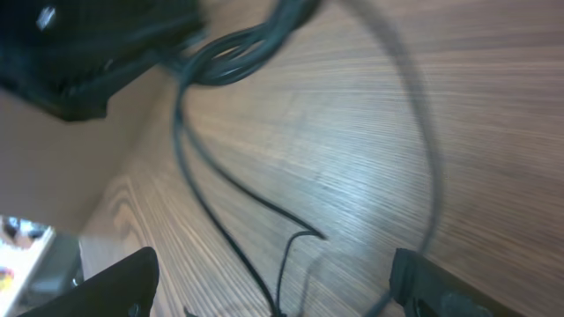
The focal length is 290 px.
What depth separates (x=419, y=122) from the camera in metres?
0.24

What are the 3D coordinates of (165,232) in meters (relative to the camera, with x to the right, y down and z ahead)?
(-0.188, 0.124, 0.470)

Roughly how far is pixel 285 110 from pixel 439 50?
189mm

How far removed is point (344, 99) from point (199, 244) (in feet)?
0.88

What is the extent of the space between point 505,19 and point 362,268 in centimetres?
23.1

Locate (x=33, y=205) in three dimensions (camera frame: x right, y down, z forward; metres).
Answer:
(-0.644, 0.126, 0.743)

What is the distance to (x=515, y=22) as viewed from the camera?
22.2 cm

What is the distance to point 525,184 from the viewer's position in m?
0.18

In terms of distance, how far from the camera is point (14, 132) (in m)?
0.68

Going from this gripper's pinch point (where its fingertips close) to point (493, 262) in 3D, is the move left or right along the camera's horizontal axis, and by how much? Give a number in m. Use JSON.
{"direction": "right", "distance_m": 0.131}

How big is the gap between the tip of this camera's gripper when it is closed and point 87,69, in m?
0.12

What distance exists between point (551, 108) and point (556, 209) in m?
0.07

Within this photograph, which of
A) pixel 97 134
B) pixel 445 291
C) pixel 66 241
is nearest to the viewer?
pixel 445 291

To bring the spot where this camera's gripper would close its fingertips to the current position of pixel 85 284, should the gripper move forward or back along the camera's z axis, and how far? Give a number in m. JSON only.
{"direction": "back", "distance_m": 0.029}

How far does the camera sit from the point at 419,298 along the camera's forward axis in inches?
3.13

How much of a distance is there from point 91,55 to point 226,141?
13.01 inches

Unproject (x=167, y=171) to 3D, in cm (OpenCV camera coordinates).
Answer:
(-22.0, 2.7, 56.3)

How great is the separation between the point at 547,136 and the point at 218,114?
17.25 inches

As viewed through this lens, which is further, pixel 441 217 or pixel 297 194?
pixel 297 194

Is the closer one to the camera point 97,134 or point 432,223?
point 432,223

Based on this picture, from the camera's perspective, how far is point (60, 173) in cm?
75.0

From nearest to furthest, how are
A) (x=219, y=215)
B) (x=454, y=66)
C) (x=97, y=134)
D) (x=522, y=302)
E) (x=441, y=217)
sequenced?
(x=522, y=302), (x=441, y=217), (x=454, y=66), (x=219, y=215), (x=97, y=134)

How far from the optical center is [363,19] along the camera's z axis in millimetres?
347

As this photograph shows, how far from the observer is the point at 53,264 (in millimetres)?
1869

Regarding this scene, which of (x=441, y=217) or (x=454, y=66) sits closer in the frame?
(x=441, y=217)

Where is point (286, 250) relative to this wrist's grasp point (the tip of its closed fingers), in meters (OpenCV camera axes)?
(0.008, 0.058, 0.190)

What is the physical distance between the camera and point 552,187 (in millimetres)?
169
